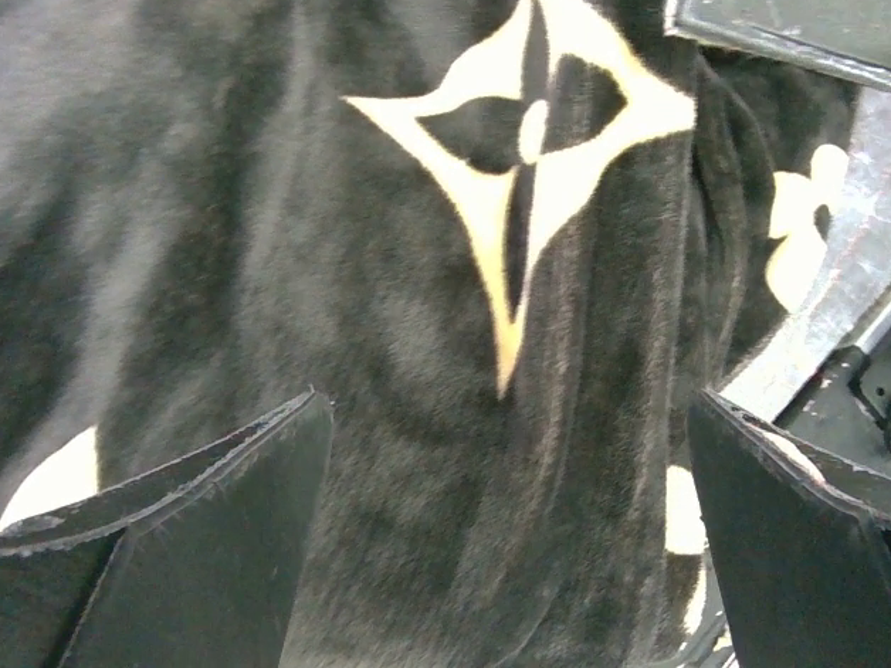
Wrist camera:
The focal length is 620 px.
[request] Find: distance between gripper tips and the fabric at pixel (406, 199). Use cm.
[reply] 10.1
